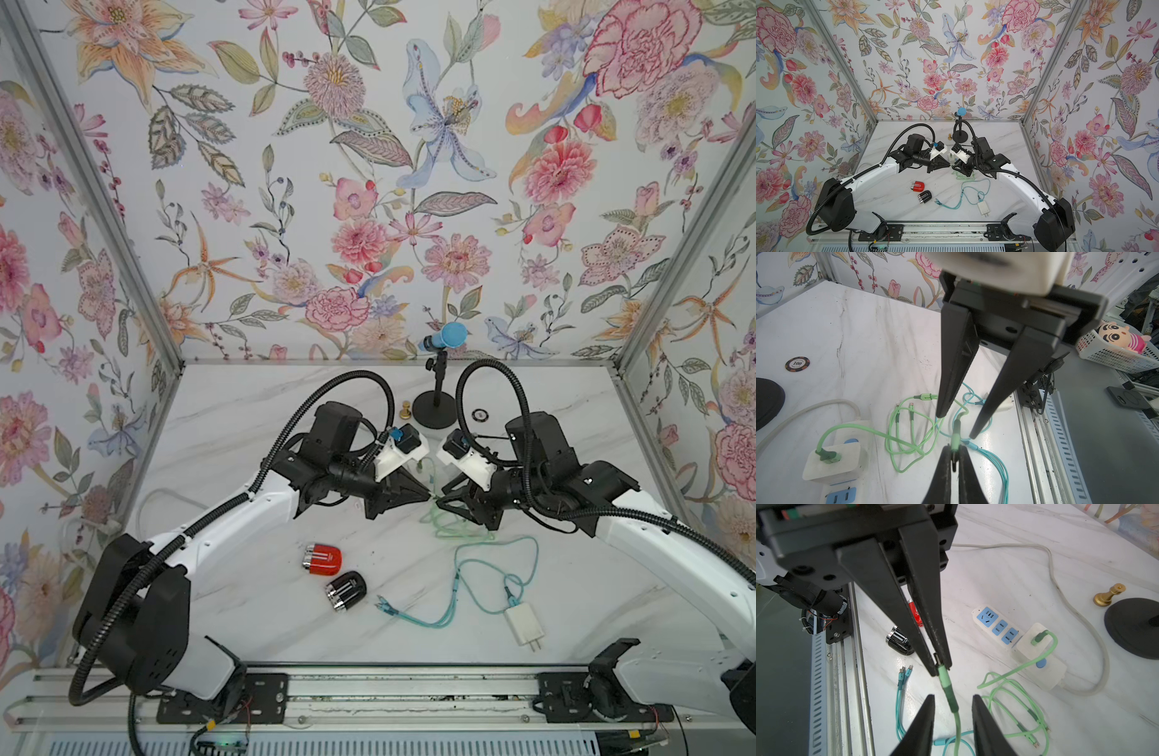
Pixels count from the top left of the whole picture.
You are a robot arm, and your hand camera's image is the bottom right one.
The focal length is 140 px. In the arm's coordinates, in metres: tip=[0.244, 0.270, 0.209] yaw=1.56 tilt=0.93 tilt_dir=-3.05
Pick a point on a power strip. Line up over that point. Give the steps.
Power strip: pixel (998, 628)
Where the gripper would land: (953, 704)
Offset right in the image ≈ 0.068 m
Offset up in the image ≈ 0.126 m
Image right, in the arm's axes = (cos(yaw), sin(yaw)) = (cos(1.56), sin(1.56)) = (0.011, 1.000)
Image up, in the arm's axes = (-sin(yaw), cos(yaw)) = (-1.000, 0.011)
Move = offset right × image right + offset up × image up = 0.068 × (0.011, 1.000) + 0.126 × (-1.000, 0.011) = (-0.125, 0.069) m
Goal = tip + move = (0.244, 0.270) + (-0.125, 0.069) = (0.119, 0.339) m
Distance to move = √((-0.125)² + 0.069²) = 0.143 m
Already lined up (within 0.02 m)? 0.143 ≥ 0.02, so no
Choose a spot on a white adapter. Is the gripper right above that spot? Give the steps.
White adapter: pixel (1031, 648)
Where the gripper would land: (953, 704)
Offset right in the image ≈ 0.102 m
Offset up in the image ≈ 0.068 m
Image right, in the arm's axes = (cos(yaw), sin(yaw)) = (cos(1.56), sin(1.56)) = (0.011, 1.000)
Image up, in the arm's axes = (-sin(yaw), cos(yaw)) = (-1.000, 0.011)
Move = offset right × image right + offset up × image up = 0.102 × (0.011, 1.000) + 0.068 × (-1.000, 0.011) = (-0.067, 0.103) m
Goal = tip + move = (0.244, 0.270) + (-0.067, 0.103) = (0.177, 0.373) m
Distance to move = √((-0.067)² + 0.103²) = 0.123 m
Lined up (within 0.02 m)? 0.123 ≥ 0.02, so no
